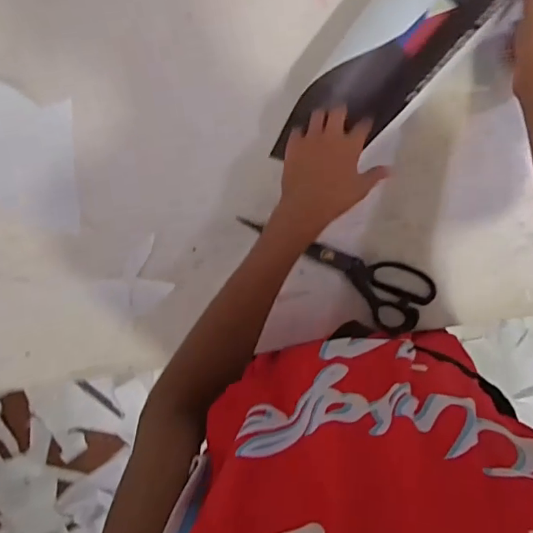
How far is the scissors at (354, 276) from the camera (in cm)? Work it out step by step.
Edge pixels: (239, 216), (394, 335)
Real size parallel to the image plane ~ 23.4 cm
Apparent size = sqrt((394 - 239)**2 + (335 - 216)**2) = 195 px
Focal length ~ 490 px
Distance from the camera = focal length * real size / apparent size = 490 * 23.4 / 195 = 58.8 cm
